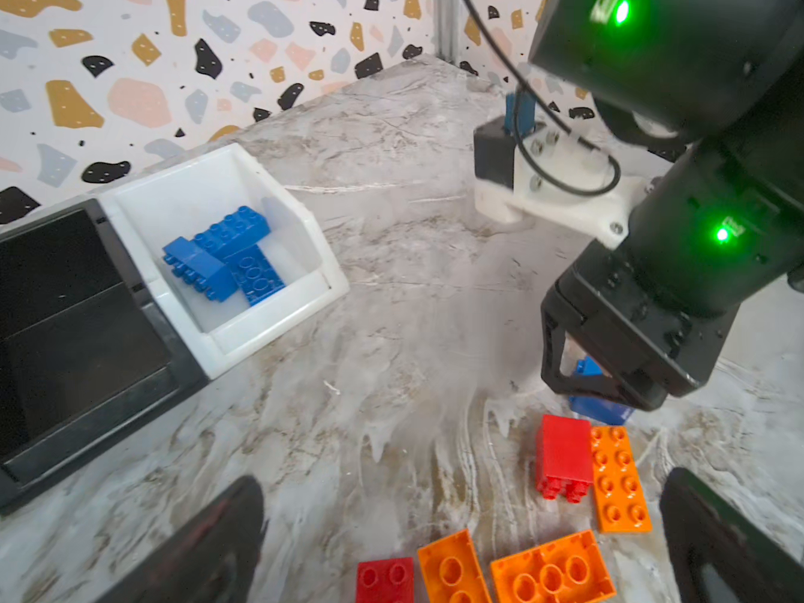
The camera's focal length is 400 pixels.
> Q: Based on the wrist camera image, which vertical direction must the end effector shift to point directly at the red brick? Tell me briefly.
Down.
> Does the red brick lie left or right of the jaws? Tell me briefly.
Left, I think.
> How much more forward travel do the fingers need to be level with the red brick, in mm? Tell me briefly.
Around 68 mm forward.
